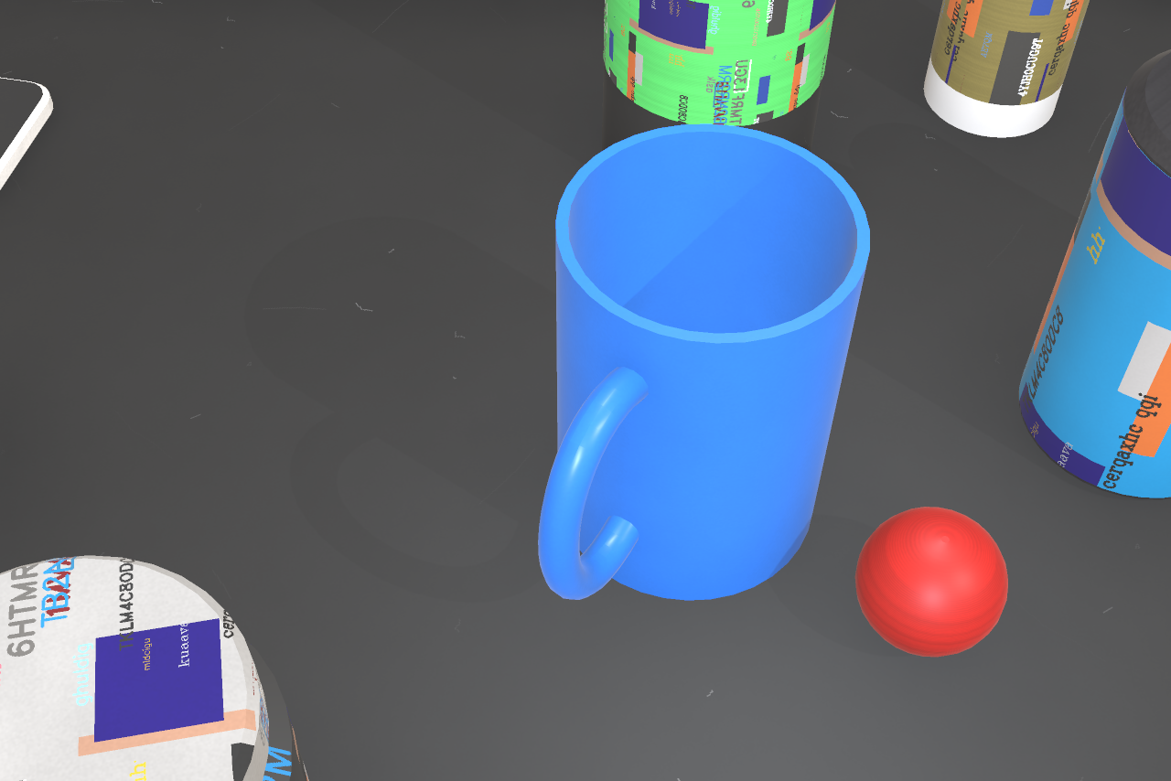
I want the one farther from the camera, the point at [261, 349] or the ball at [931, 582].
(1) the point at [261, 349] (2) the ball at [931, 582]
1
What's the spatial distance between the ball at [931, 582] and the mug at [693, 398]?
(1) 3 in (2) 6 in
1
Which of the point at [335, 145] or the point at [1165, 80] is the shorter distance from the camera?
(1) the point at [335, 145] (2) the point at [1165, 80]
2
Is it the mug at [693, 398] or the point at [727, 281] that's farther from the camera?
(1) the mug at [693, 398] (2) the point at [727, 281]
2
